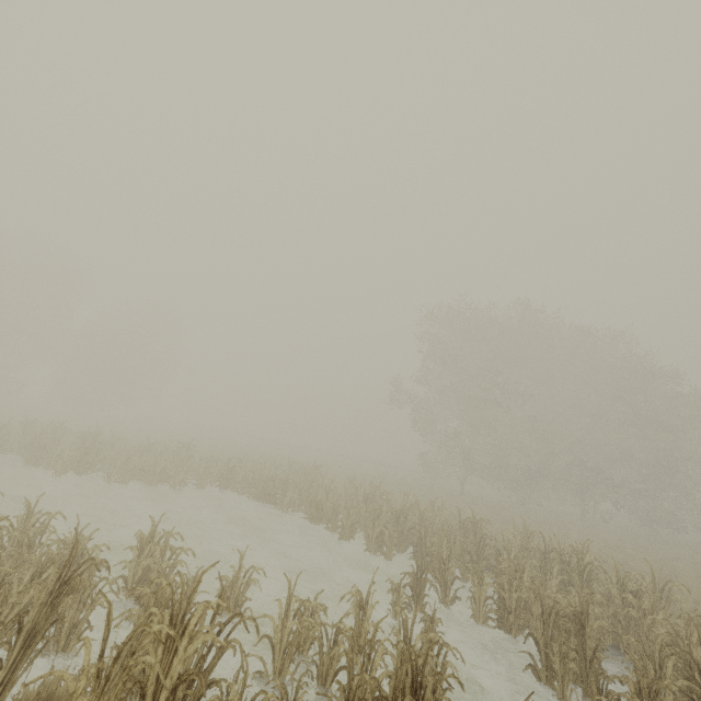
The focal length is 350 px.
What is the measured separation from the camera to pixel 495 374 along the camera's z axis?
2480 cm

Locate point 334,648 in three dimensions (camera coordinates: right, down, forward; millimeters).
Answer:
(-232, 4364, 5125)

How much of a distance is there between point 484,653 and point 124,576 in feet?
25.9

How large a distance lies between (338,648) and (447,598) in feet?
17.9

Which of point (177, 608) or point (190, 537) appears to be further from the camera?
point (190, 537)

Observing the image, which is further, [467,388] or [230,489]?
[467,388]

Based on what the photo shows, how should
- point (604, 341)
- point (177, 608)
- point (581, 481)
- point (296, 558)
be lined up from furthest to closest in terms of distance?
point (604, 341) > point (581, 481) > point (296, 558) > point (177, 608)

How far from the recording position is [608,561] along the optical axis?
49.8 ft

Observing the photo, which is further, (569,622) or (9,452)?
(9,452)

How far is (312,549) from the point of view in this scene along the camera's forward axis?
1305cm

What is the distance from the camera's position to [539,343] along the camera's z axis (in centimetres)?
2858

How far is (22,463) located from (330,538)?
14597mm

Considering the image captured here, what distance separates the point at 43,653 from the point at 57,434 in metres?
15.7

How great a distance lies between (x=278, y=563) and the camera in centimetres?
1140

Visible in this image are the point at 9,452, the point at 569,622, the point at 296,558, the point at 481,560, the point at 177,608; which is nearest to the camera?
the point at 177,608

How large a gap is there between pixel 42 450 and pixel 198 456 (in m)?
10.2

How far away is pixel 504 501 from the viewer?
31.3 meters

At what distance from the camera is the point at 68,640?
5230mm

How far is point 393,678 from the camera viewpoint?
15.6ft

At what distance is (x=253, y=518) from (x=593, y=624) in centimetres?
1294

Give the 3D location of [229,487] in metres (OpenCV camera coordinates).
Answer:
(-6.39, 7.26, 18.50)
